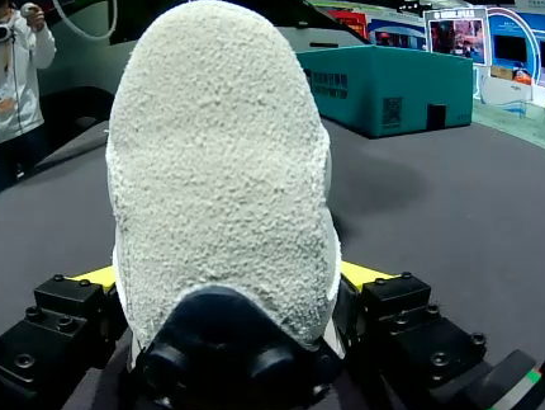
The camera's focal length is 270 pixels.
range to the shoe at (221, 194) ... 6.3 cm
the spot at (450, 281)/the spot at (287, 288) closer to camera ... The spot at (287, 288)
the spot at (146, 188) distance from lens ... 6.3 cm
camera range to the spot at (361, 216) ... 20.5 cm
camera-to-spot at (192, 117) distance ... 6.2 cm
